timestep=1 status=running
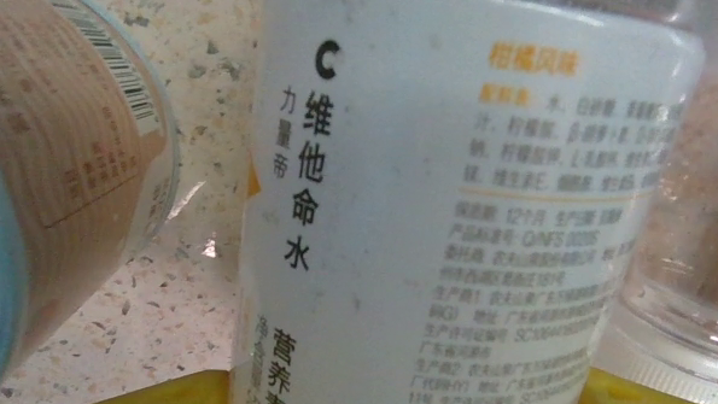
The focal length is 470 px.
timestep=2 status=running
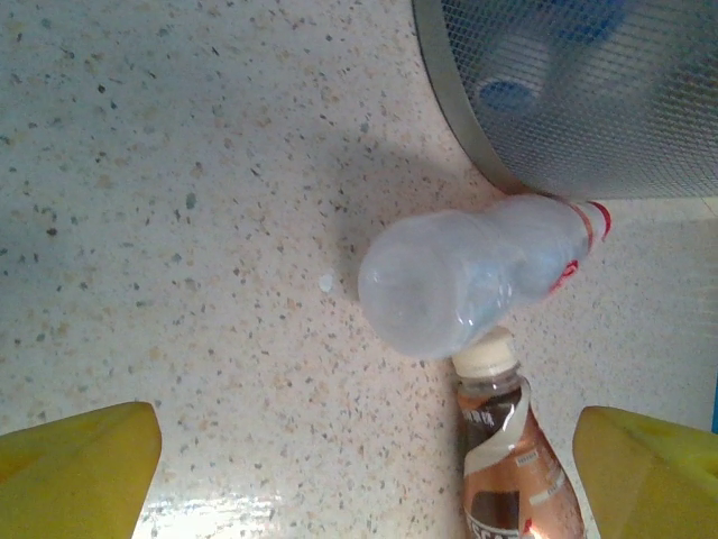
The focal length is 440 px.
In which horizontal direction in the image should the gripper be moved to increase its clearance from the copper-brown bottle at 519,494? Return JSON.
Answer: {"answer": "left"}
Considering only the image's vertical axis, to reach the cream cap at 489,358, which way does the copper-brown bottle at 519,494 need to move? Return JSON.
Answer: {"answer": "up"}
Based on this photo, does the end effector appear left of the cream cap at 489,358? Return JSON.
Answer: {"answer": true}
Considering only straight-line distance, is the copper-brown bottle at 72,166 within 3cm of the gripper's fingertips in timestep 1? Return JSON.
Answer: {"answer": false}
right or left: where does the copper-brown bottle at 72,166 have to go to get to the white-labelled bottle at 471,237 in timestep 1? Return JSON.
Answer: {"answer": "right"}
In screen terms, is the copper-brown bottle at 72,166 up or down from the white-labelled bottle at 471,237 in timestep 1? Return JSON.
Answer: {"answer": "up"}
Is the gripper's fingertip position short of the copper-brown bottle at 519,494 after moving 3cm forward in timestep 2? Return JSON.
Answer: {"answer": true}
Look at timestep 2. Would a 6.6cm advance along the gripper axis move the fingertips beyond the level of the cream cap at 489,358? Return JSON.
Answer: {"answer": false}
